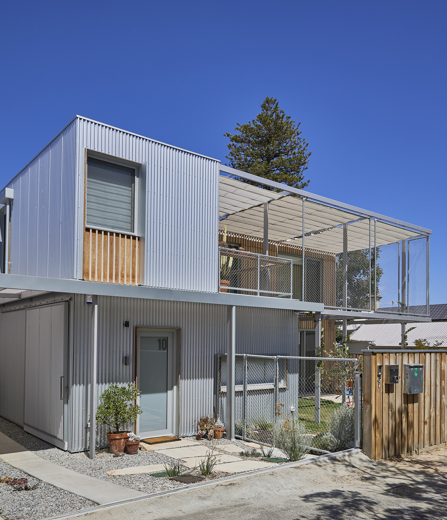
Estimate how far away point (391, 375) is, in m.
7.855
